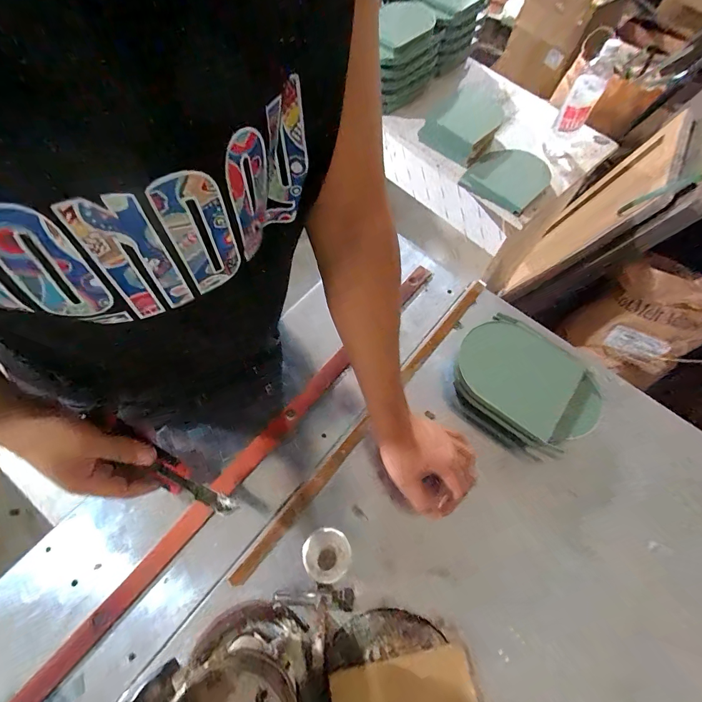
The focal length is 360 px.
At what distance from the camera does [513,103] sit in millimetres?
1004

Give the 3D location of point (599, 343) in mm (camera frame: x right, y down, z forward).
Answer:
(954, -28, 1400)

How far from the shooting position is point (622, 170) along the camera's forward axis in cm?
132.5

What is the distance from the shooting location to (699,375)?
1187mm

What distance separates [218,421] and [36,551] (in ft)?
0.91

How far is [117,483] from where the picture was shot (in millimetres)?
386

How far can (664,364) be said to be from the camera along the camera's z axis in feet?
4.03

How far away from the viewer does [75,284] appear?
0.724ft

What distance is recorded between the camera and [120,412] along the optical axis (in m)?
0.51

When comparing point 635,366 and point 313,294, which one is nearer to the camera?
point 313,294

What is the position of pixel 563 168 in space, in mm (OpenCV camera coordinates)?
(536, -460, 920)

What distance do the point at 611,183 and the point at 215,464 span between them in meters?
1.63

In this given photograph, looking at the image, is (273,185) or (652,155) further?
(652,155)

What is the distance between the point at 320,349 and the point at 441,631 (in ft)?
1.45

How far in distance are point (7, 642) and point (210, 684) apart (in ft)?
1.04

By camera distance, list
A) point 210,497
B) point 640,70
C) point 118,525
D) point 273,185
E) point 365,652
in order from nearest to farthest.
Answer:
point 273,185, point 210,497, point 365,652, point 118,525, point 640,70

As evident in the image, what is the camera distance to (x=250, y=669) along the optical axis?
344mm

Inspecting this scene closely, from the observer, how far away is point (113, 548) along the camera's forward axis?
0.49 m

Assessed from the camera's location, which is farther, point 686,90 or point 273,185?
point 686,90

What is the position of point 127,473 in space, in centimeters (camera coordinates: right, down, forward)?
(-24.0, 13.2, 39.0)

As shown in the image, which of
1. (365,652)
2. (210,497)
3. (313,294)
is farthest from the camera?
(313,294)

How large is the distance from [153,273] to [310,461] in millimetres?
551

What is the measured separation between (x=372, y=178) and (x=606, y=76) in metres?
0.82
